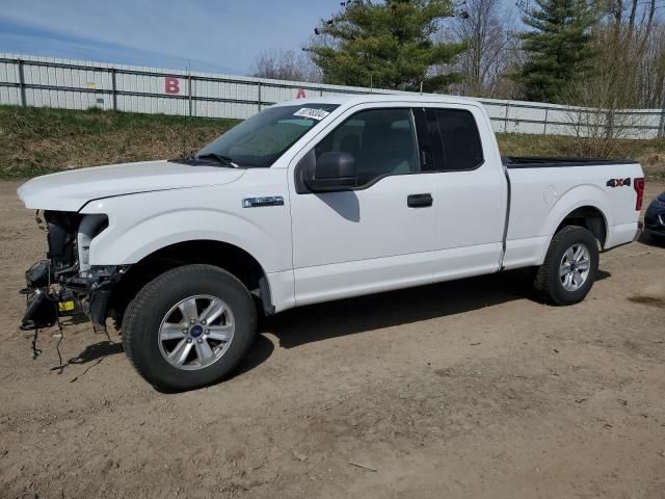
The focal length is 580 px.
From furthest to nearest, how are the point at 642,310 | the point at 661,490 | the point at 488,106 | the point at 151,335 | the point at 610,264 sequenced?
the point at 488,106, the point at 610,264, the point at 642,310, the point at 151,335, the point at 661,490

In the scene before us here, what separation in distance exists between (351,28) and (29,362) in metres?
30.4

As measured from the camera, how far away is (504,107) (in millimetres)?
29406

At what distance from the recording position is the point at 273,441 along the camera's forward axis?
328 cm

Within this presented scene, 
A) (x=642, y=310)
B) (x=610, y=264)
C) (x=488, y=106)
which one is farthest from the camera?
(x=488, y=106)

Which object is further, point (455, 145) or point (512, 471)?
point (455, 145)

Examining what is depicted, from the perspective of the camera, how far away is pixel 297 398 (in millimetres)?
3775

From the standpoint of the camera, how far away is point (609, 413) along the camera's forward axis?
3.66m

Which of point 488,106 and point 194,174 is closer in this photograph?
point 194,174

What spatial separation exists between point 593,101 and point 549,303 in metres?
17.5

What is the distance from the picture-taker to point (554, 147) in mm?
26328

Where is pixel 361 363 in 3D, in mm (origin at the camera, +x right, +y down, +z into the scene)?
(215, 856, 4328)

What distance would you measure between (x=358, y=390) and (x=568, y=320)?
8.38 feet

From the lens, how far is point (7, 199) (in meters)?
11.5

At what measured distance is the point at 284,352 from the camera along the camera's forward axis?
4523 millimetres

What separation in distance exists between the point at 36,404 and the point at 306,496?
192 cm

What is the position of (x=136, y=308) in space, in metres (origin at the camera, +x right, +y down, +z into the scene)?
(-1.21, 0.36, 3.56)

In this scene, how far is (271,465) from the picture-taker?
3.05 meters

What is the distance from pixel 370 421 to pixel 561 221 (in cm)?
326

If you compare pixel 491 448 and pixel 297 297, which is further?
pixel 297 297

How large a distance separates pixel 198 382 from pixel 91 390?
0.71 m

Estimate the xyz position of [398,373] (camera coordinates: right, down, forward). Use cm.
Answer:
(48, 90, 416)

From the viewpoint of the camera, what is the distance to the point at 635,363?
14.6 ft
